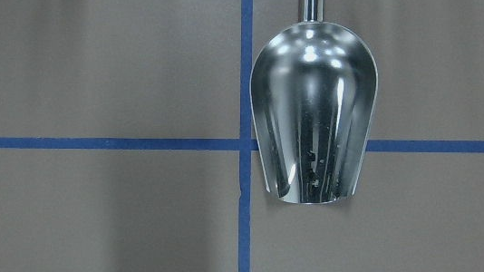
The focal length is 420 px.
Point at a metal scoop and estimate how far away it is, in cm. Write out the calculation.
Pixel: (314, 72)
Opposite edges: (259, 56), (372, 56)
Apparent size = 372 - 259 = 113 px
Actual size: about 8.4 cm
Depth = focal length * actual size / apparent size = 420 * 8.4 / 113 = 31.2 cm
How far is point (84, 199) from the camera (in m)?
0.375
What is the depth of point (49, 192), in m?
0.379
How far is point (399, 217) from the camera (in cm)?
35.0
